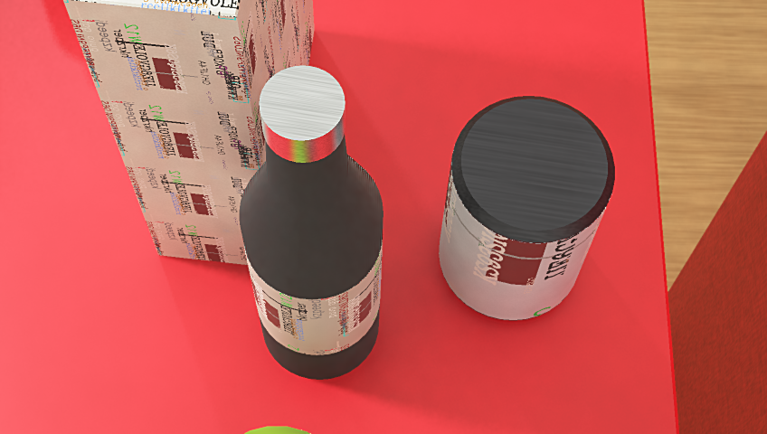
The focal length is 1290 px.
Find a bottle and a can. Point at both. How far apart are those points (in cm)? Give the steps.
Bottle: at (312, 231), depth: about 50.3 cm
Can: at (523, 205), depth: about 56.9 cm
Gap in the image plane: about 9.0 cm
Depth gap = 56.9 - 50.3 = 6.6 cm
Straight-line distance = sqrt(gap in the image plane^2 + depth gap^2) = sqrt(9.0^2 + 6.6^2) = 11.2 cm
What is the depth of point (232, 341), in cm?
65.7
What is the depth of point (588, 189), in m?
0.573
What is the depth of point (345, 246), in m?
0.516
